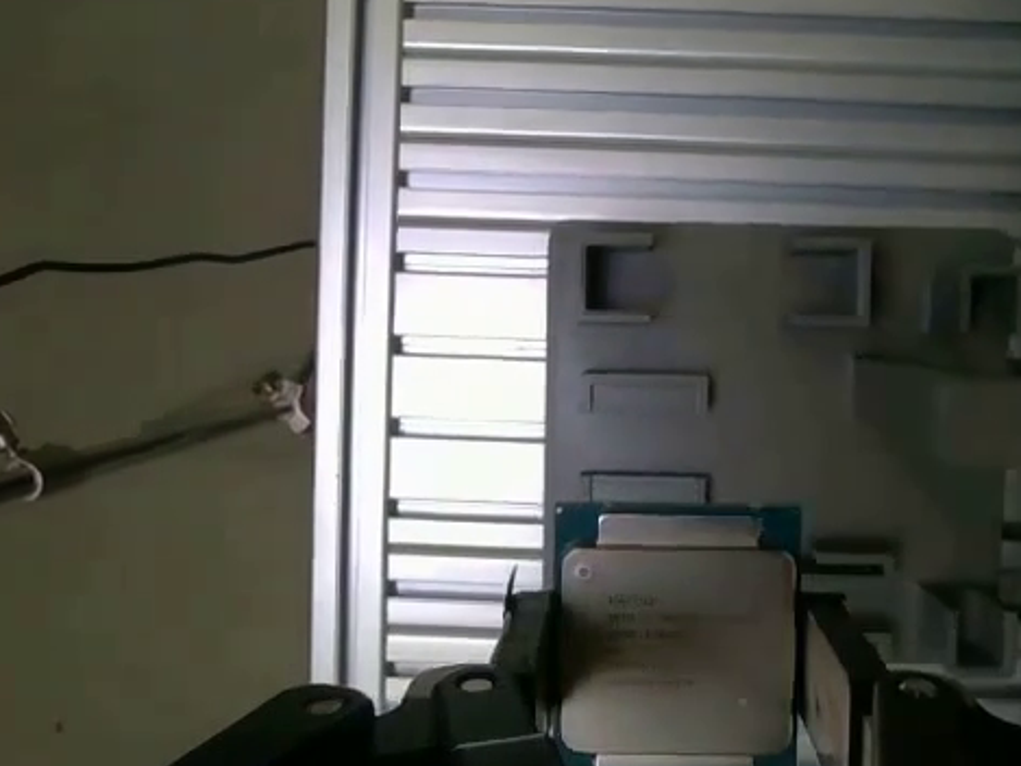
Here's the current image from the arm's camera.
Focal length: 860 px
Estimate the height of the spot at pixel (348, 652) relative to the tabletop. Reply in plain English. Its height is 0.0 cm.
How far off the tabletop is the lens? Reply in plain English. It's 41.0 cm up.
